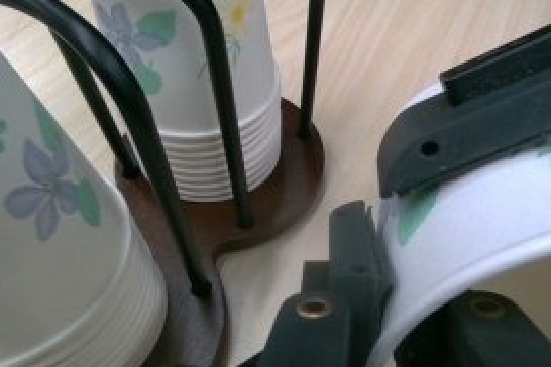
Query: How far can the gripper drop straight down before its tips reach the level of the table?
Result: 3.7in
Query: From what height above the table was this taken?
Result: 7.5in
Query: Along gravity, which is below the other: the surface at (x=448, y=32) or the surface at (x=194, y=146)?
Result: the surface at (x=448, y=32)
